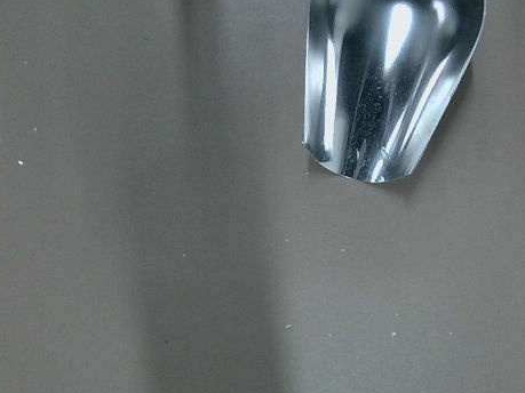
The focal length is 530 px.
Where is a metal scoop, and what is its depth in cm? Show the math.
Position in the image: (398, 5)
Opposite edges: (306, 56), (467, 63)
Apparent size = sqrt((467 - 306)^2 + (63 - 56)^2) = 161 px
True size ≈ 9.1 cm
Depth = focal length * true size / apparent size = 530 * 9.1 / 161 = 30.0 cm
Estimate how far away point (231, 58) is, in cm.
32.8
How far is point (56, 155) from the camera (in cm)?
33.3
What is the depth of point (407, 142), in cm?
30.8
